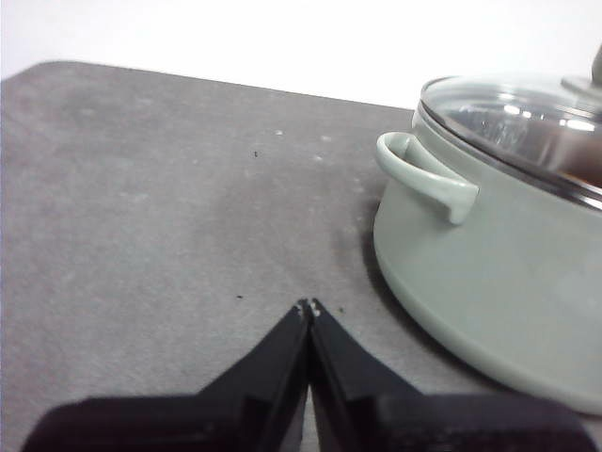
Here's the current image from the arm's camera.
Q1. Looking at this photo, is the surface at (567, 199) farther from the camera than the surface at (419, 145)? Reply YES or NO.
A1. NO

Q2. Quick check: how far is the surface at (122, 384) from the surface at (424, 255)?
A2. 18.6 centimetres

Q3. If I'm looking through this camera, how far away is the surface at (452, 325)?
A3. 25.6 centimetres

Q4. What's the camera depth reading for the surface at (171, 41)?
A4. 69.9 centimetres

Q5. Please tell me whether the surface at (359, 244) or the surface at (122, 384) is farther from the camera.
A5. the surface at (359, 244)

